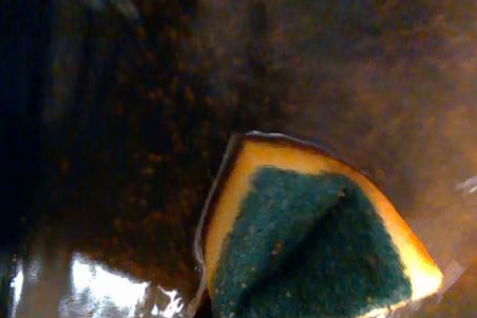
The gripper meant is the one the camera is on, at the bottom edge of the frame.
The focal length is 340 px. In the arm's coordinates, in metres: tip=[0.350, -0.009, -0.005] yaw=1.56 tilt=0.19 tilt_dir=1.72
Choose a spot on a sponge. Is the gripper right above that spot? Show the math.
Sponge: at (317, 262)
Spot straight below the gripper: (230, 298)
Error right in the image ≈ 0.017 m
Error up in the image ≈ 0.022 m
Image right, in the arm's axes = (cos(yaw), sin(yaw)) = (cos(1.56), sin(1.56)) = (0.011, 1.000)
Image up, in the arm's axes = (-sin(yaw), cos(yaw)) = (-1.000, 0.011)
Move = error right * image right + error up * image up = 0.017 * (0.011, 1.000) + 0.022 * (-1.000, 0.011) = (-0.022, 0.017) m
Goal = tip + move = (0.350, -0.009) + (-0.022, 0.017) = (0.328, 0.008) m
Distance to move = sqrt((-0.022)^2 + 0.017^2) = 0.028 m
Lined up (within 0.02 m)? 0.028 >= 0.02, so no
